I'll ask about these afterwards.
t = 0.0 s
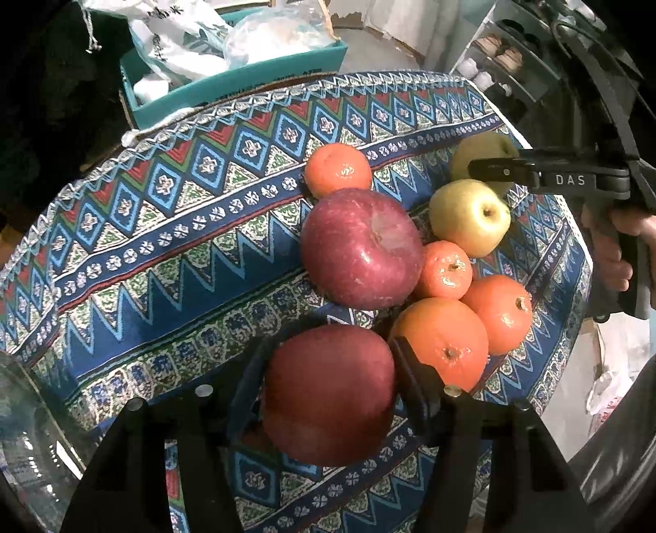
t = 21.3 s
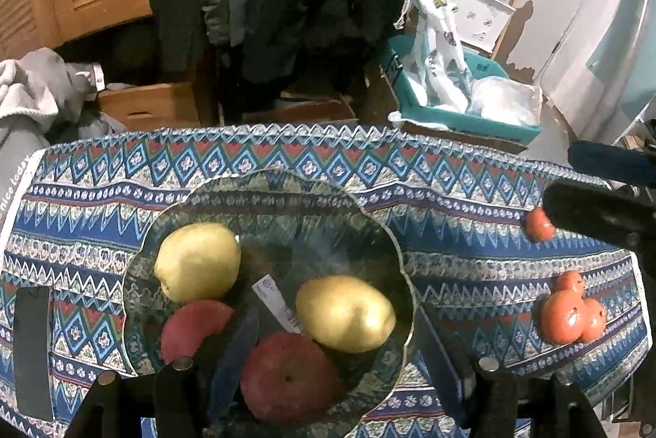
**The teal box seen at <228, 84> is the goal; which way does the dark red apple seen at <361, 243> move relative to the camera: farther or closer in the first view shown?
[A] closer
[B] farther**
[B] farther

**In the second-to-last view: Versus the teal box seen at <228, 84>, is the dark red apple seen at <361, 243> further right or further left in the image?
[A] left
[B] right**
[B] right

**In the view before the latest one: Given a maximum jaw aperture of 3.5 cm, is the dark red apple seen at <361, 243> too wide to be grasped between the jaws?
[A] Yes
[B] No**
[A] Yes

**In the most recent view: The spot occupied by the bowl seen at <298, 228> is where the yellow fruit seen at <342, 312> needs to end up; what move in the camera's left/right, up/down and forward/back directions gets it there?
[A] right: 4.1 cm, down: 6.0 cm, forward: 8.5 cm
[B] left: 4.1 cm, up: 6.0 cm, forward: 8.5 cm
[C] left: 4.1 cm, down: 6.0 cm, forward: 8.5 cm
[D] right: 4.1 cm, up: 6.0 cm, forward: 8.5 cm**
[B] left: 4.1 cm, up: 6.0 cm, forward: 8.5 cm

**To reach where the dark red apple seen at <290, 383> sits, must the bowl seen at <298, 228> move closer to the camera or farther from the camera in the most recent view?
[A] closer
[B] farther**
[A] closer

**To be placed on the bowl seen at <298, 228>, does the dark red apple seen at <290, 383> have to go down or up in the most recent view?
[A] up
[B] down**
[A] up

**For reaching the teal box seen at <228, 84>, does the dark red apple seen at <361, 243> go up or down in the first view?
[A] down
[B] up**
[B] up

